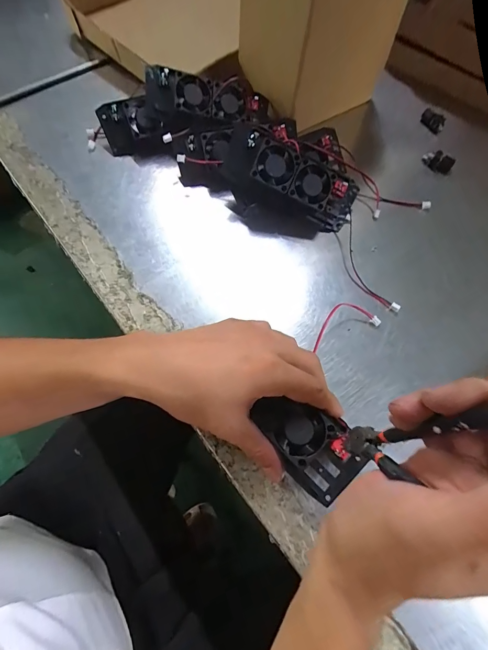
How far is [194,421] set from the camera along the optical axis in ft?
0.720

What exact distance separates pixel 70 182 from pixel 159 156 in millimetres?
102

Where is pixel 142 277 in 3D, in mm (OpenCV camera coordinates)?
(-100, -47, 332)

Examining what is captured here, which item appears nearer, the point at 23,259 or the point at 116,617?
the point at 116,617

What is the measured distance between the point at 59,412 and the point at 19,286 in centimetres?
150.2

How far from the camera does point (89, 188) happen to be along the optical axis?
37.3 centimetres

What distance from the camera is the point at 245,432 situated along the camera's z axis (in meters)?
0.228

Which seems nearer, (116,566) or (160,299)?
(160,299)

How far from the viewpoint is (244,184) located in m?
0.340

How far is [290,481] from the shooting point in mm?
266

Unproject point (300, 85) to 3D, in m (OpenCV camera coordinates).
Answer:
(0.061, -0.261, 0.368)

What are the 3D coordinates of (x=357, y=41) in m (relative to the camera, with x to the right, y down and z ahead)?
(0.119, -0.298, 0.355)

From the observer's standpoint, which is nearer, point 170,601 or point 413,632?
point 413,632

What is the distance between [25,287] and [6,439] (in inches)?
28.90

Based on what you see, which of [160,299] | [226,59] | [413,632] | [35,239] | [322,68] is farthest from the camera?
[35,239]

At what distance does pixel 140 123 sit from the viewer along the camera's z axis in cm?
38.1

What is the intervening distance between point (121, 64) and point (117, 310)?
37.0 centimetres

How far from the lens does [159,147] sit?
1.249ft

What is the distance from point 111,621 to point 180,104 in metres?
0.528

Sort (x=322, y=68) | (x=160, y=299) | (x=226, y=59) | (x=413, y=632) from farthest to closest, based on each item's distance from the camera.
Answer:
(x=226, y=59)
(x=322, y=68)
(x=160, y=299)
(x=413, y=632)

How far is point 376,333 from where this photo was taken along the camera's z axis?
0.322m

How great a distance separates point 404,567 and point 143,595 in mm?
429

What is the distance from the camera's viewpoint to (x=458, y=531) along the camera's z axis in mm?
106
